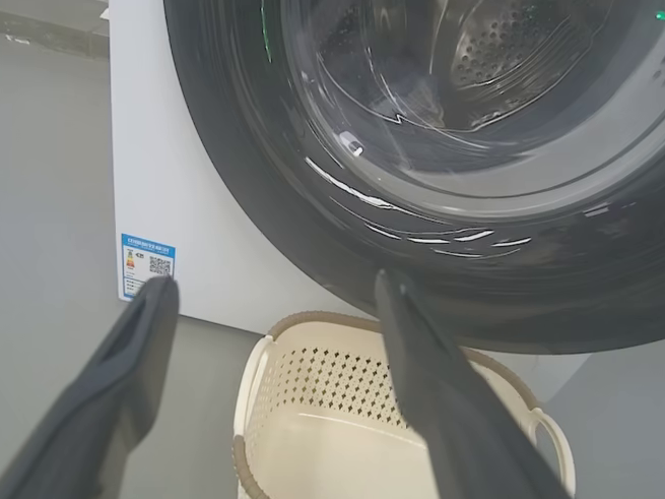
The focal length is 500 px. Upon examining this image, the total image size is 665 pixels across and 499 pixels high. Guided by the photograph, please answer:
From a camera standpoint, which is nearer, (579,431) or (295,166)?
(295,166)

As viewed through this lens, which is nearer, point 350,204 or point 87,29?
point 350,204

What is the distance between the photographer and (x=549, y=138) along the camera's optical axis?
18.12 inches

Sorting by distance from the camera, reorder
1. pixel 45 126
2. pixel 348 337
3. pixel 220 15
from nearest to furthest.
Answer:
1. pixel 220 15
2. pixel 348 337
3. pixel 45 126

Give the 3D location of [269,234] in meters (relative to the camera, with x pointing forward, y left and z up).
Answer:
(0.459, 0.058, 0.014)

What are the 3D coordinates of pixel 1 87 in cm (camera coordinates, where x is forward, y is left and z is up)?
(98.3, 70.8, 34.2)

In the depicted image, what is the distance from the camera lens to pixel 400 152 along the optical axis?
0.467 metres

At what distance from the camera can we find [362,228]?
46.3cm

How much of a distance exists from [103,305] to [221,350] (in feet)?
0.543

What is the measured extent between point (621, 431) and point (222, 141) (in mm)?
616

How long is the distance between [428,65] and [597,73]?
13.9 centimetres

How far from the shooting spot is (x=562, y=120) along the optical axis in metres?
0.451

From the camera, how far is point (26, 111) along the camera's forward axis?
95.2cm

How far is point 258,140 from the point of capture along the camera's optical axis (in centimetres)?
43.8

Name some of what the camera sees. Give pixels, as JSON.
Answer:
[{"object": "basket", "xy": [293, 495]}]

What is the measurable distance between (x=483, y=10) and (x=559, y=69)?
8.4 cm

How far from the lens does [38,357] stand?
56.3cm

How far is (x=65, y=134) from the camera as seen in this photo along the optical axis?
2.989 ft
